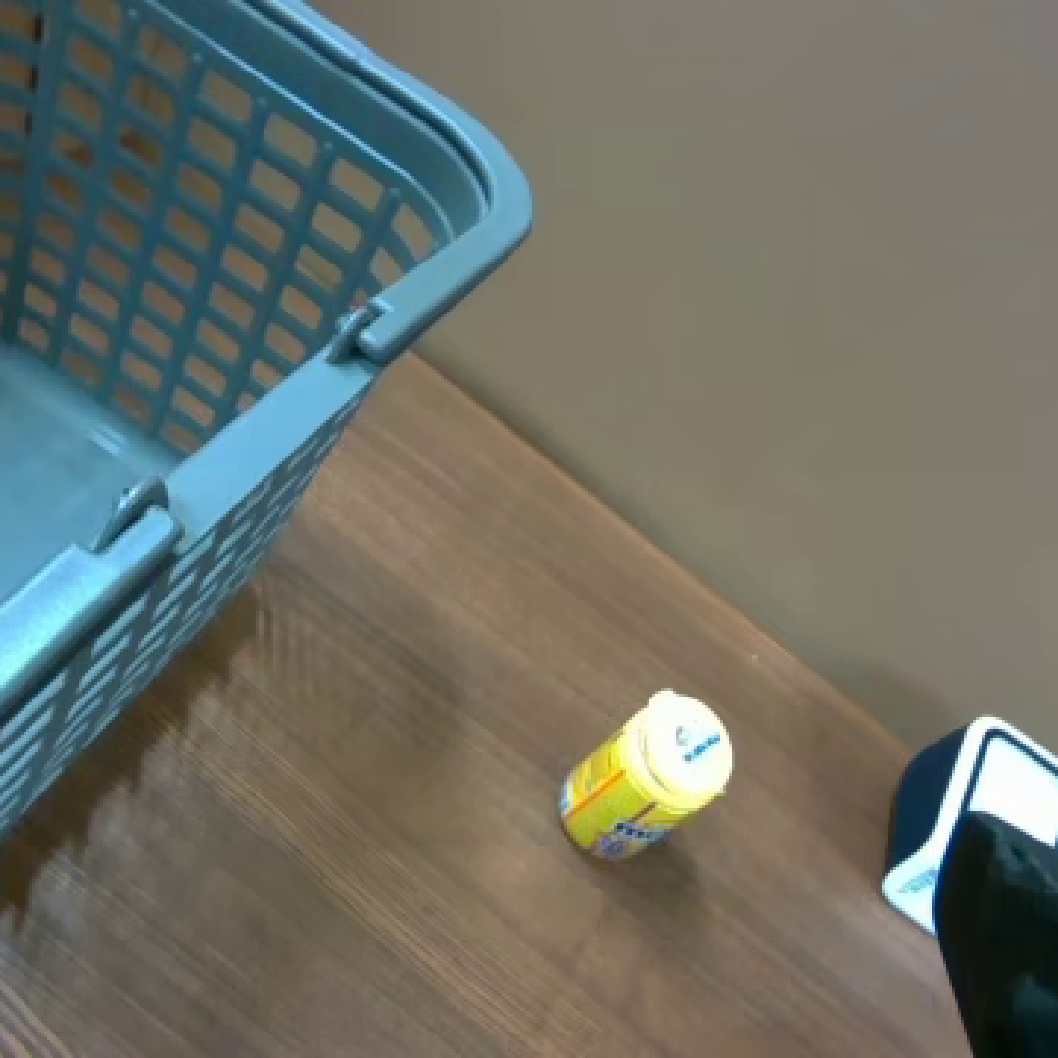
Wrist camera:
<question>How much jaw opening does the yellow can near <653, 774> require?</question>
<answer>Something like 5.2cm.</answer>
